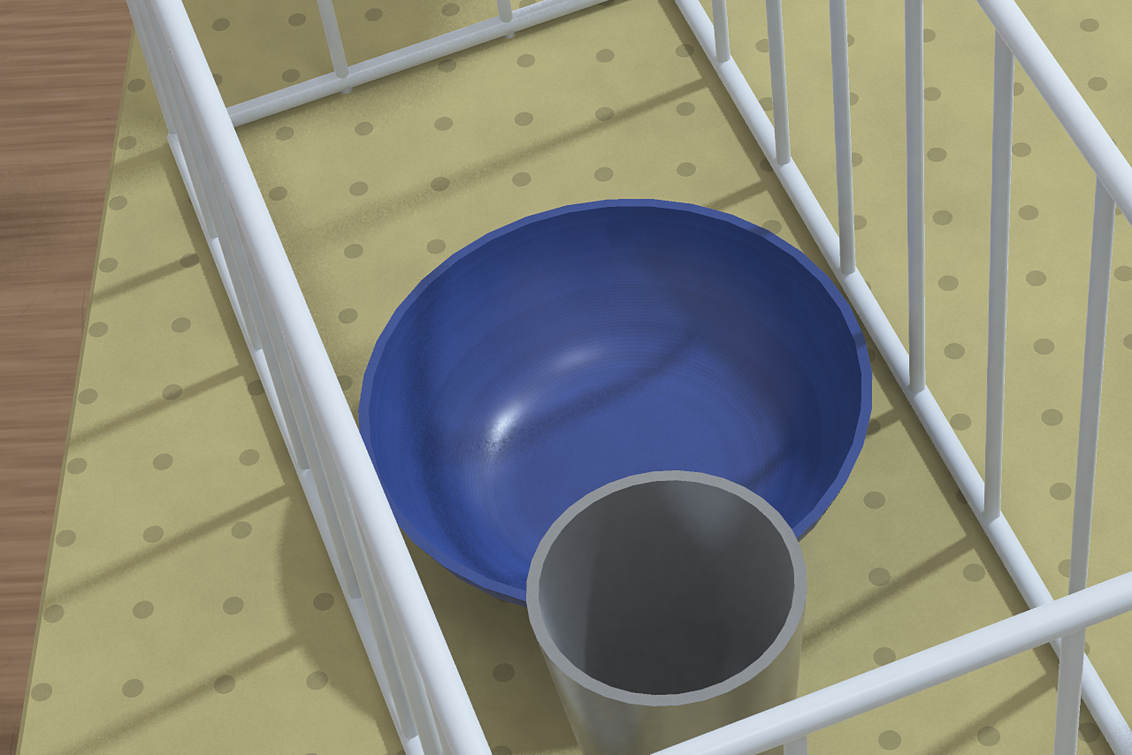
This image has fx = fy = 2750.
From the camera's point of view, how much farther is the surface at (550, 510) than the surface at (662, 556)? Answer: ~11 cm
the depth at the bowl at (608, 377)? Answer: ~83 cm
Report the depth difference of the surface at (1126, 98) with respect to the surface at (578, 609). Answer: ~20 cm
